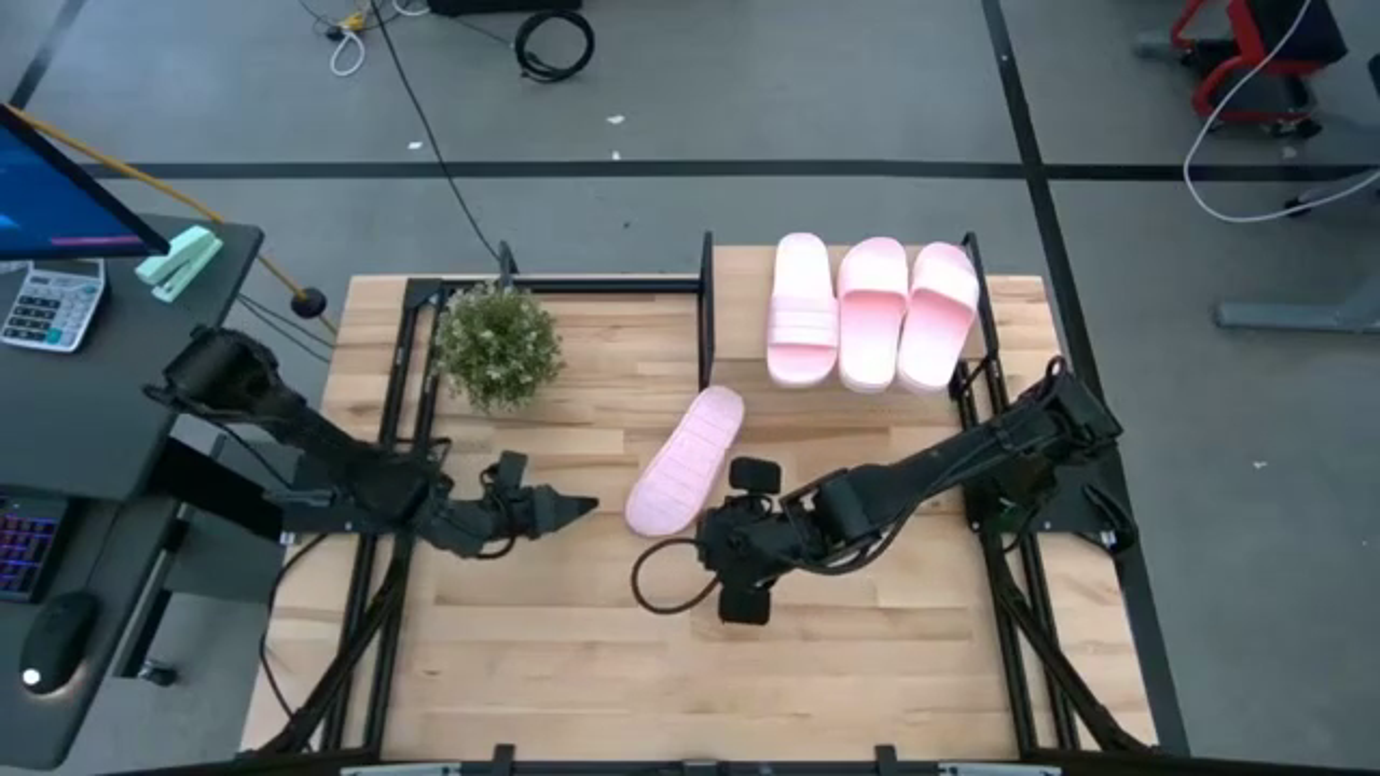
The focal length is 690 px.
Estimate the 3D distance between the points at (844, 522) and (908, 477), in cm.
7.4
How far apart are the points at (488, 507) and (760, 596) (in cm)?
35.0
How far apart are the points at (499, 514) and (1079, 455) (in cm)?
64.5
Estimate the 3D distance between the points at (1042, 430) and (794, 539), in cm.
24.7
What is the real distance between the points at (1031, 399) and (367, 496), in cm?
72.0
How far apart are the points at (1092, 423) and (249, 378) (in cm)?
86.1
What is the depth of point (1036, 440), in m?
0.620
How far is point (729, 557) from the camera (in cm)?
66.2
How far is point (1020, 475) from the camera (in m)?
0.880
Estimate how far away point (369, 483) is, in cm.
78.5
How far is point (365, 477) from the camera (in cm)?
78.1
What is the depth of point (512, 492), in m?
0.864
